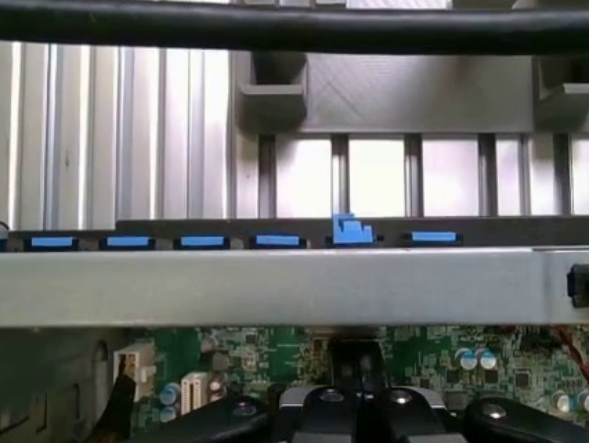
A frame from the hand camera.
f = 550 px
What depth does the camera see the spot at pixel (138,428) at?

Depth: 10.7 in.

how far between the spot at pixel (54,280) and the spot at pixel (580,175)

Looks like 10.4 in.

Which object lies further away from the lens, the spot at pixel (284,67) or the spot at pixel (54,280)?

The spot at pixel (284,67) is further away.

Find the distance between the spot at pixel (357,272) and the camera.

I'd estimate 4.7 in.

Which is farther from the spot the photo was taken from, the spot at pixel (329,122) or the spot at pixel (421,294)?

The spot at pixel (329,122) sits farther back.

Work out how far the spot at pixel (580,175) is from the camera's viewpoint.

Roughly 11.2 in.

